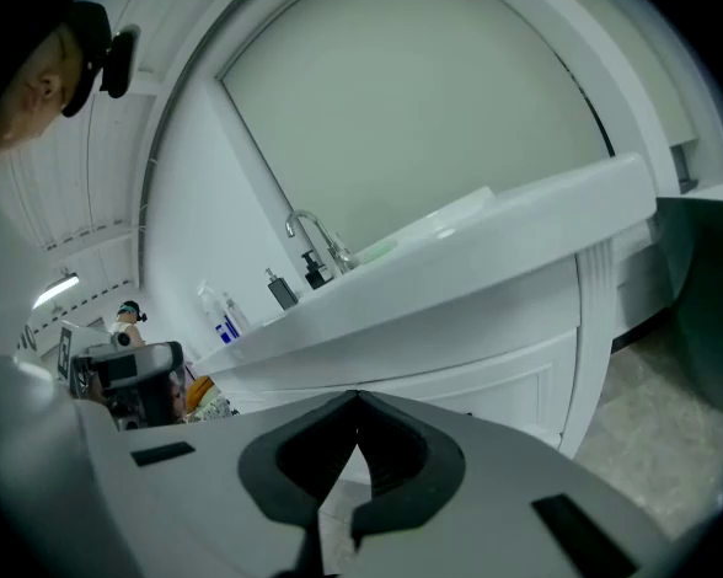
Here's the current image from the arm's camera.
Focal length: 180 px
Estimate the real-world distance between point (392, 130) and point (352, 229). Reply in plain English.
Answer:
Approximately 17.7 inches.
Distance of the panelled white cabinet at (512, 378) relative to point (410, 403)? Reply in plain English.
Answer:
Somewhere around 6.0 inches.
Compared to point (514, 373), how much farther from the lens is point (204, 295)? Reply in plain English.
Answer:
My estimate is 14.6 inches.
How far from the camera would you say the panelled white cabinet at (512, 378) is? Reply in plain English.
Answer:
About 6.0 inches from the camera.
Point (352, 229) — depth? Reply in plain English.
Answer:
That's 32.7 inches.
